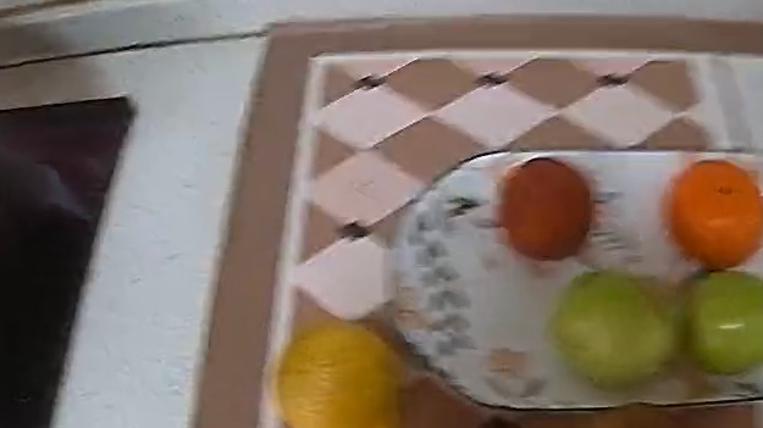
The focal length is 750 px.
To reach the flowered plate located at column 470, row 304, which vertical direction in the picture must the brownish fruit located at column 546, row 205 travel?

Down.

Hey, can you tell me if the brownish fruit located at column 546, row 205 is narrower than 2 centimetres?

No.

